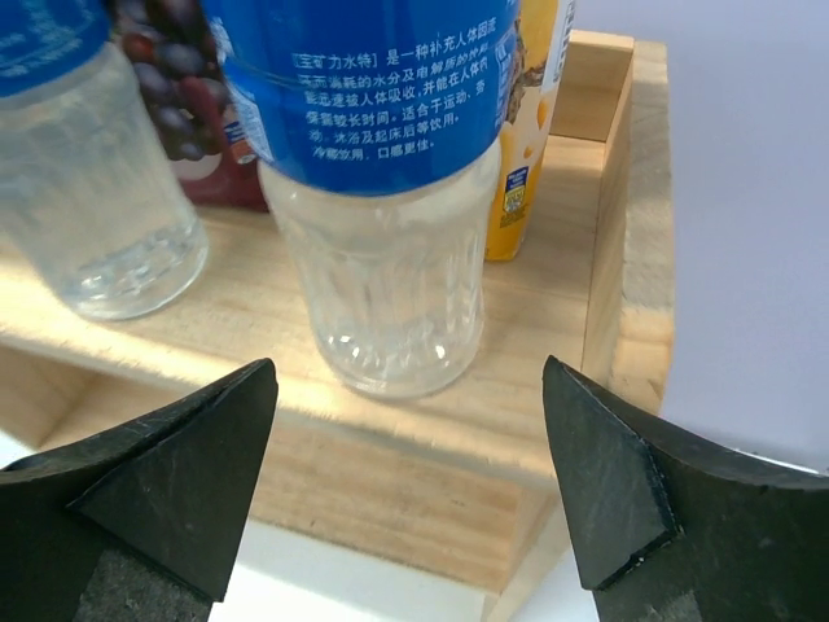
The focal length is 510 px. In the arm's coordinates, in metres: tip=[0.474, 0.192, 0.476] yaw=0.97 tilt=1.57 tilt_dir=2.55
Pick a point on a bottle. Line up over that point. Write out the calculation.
Bottle: pixel (96, 210)
Spot straight below the gripper: (412, 427)
Offset right in the image ~ -0.107 m
Offset up in the image ~ 0.053 m
Image right, in the arm's axes = (cos(yaw), sin(yaw)) = (cos(0.97), sin(0.97)) = (0.565, 0.825)
Image up, in the arm's axes = (-sin(yaw), cos(yaw)) = (-0.825, 0.565)
Move = offset right * image right + offset up * image up = -0.107 * (0.565, 0.825) + 0.053 * (-0.825, 0.565) = (-0.104, -0.058) m
Goal = tip + move = (0.474, 0.192) + (-0.104, -0.058) = (0.370, 0.134) m
Length of the move = sqrt((-0.104)**2 + (-0.058)**2) = 0.119 m
Lined up before the move (within 0.02 m)? 0.119 >= 0.02, so no
